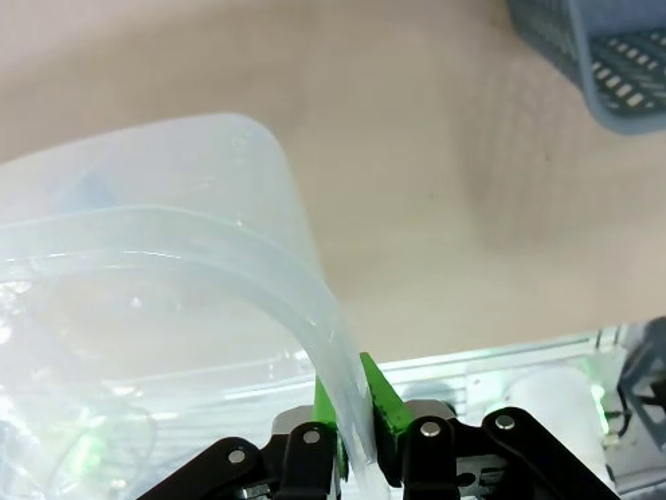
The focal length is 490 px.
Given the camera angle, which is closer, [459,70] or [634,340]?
[459,70]

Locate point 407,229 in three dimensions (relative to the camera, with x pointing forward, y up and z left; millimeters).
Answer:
(347, 15, -53)

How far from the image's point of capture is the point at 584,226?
34.0cm

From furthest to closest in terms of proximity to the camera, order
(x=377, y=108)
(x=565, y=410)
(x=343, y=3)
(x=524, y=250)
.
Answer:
(x=565, y=410) → (x=524, y=250) → (x=377, y=108) → (x=343, y=3)

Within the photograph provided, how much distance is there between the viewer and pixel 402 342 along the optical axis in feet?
1.335

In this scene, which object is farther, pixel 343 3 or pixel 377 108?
pixel 377 108

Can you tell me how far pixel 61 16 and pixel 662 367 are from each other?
6.233ft

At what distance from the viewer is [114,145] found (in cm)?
30.5

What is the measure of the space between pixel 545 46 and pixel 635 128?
7.6 centimetres

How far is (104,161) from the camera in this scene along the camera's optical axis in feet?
1.003

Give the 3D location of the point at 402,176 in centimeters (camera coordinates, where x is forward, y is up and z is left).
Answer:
(32.5, 5.0, -4.7)

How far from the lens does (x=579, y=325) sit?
394mm

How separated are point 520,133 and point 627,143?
0.086 metres

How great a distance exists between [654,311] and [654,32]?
258 mm

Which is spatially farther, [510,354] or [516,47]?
[510,354]

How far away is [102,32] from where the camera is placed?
271 mm

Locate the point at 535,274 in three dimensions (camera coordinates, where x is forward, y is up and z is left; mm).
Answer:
(365, -19, -161)

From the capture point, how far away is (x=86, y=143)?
0.307 meters

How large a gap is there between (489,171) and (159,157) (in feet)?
0.727

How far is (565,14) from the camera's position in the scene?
16.5 centimetres

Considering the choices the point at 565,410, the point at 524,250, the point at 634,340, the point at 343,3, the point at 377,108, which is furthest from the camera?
the point at 634,340

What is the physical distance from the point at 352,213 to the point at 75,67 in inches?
8.63

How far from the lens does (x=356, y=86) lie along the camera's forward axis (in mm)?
292
